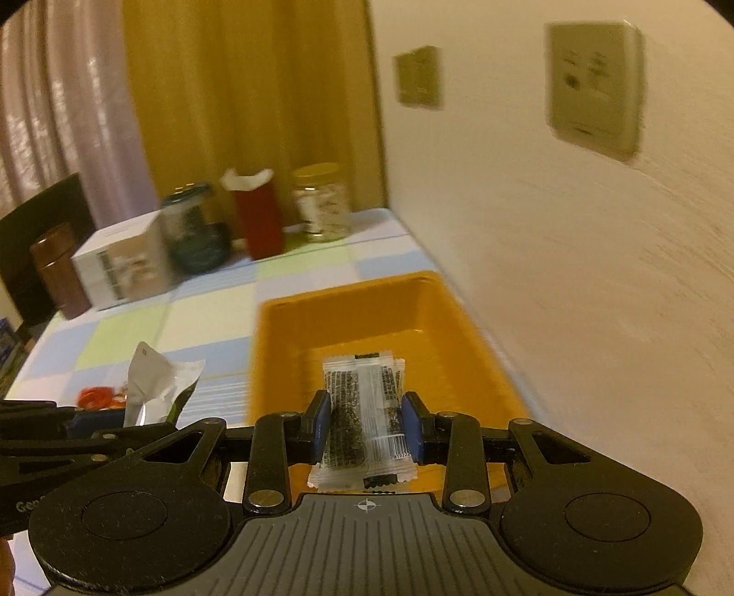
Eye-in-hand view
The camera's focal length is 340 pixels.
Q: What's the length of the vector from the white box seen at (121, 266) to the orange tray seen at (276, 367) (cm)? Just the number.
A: 45.2
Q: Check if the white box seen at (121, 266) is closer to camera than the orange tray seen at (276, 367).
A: no
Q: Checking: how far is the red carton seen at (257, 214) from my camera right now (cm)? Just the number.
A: 58.0
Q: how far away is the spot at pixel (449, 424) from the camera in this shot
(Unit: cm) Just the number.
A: 9.6
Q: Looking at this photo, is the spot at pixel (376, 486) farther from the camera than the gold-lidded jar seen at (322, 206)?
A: no
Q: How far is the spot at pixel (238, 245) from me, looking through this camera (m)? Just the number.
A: 0.705
